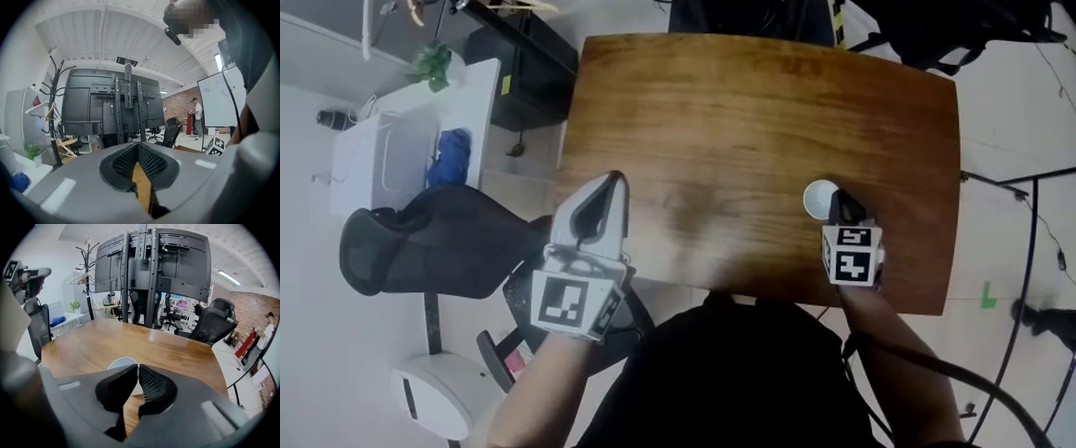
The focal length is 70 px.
closer to camera: the wooden worktop at (131, 340) or point (197, 308)?
Answer: wooden worktop at (131, 340)
Point (111, 352) — depth (millimeters)? Just the number.
Answer: 256
Check the photo: how much farther is point (117, 298) than point (111, 275) (millimeters)? Just the number.
Answer: 1300
